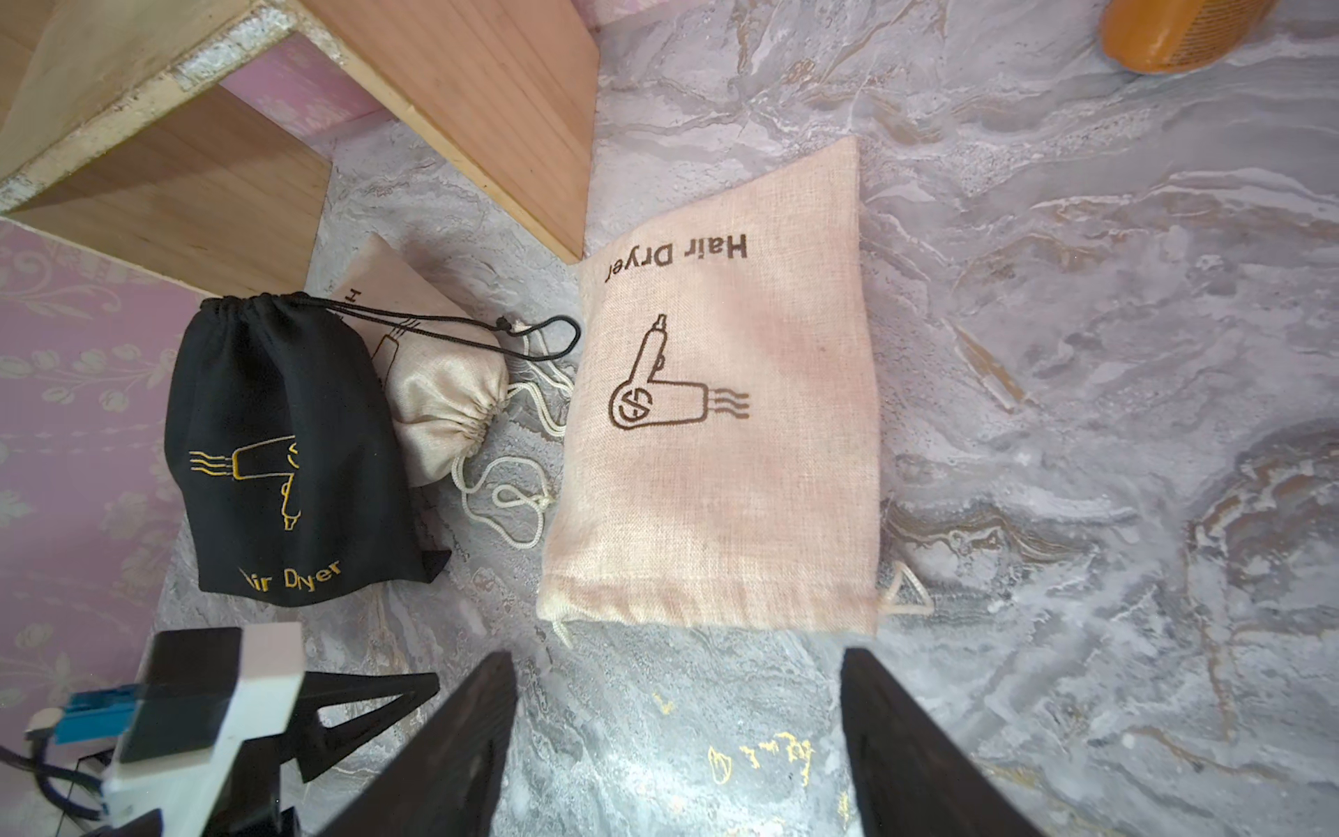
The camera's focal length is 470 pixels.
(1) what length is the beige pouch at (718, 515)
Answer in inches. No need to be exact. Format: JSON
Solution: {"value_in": 9}
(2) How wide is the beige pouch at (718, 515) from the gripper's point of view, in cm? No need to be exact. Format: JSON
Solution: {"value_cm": 16}
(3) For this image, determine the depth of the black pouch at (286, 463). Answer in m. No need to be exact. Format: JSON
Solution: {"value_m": 0.33}
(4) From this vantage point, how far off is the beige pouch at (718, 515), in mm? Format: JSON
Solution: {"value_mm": 223}
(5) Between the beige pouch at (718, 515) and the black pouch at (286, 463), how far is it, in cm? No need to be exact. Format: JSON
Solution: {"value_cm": 31}
